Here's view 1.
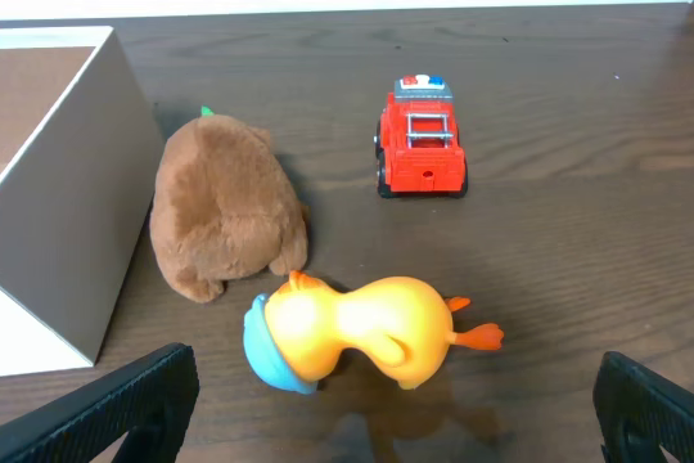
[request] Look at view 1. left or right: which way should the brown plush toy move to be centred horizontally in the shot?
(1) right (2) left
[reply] 1
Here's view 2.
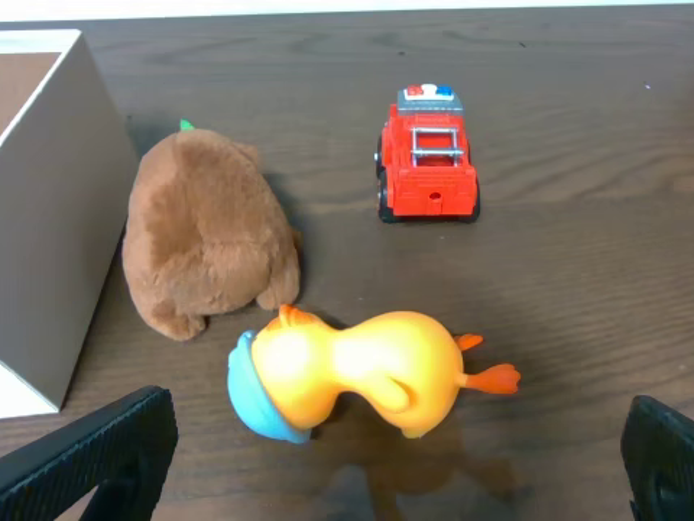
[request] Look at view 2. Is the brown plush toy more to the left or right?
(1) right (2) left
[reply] 2
